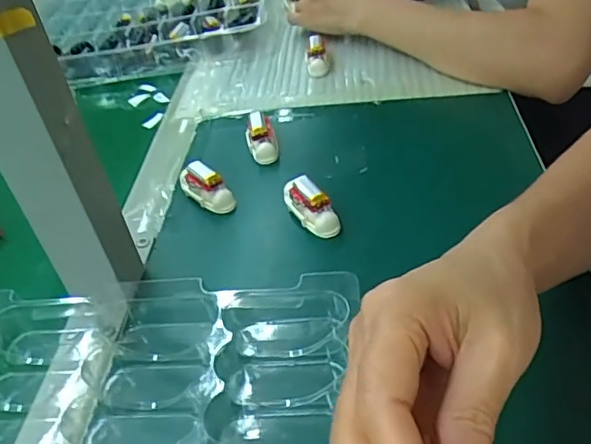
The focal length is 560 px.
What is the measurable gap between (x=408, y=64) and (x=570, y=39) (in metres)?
0.15

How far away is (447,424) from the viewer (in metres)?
0.19

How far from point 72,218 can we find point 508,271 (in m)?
0.25

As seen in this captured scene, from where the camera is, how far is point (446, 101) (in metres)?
0.52

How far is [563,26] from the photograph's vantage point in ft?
1.52

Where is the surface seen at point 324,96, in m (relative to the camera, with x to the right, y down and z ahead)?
(0.029, -0.125, 0.563)

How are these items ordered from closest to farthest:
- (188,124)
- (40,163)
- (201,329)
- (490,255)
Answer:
(490,255) → (40,163) → (201,329) → (188,124)

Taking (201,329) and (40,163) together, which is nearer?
(40,163)

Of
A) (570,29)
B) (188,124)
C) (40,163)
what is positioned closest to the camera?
(40,163)

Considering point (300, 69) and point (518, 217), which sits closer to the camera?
point (518, 217)

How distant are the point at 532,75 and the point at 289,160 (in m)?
0.22

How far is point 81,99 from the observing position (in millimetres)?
657

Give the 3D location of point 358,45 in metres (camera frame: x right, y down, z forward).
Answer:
(0.070, -0.197, 0.628)

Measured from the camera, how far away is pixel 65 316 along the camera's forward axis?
14.77 inches

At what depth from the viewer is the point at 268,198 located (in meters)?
0.47

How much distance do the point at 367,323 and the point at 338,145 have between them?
30.3 centimetres

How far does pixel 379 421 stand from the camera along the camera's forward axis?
17.7cm

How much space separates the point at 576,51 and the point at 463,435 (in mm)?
404

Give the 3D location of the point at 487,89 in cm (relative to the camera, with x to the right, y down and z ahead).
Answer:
(17.8, -12.4, 52.4)

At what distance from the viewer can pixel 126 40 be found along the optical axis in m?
0.69

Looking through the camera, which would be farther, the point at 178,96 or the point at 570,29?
the point at 178,96

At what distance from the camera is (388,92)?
549 mm

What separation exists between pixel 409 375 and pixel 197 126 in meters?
0.42
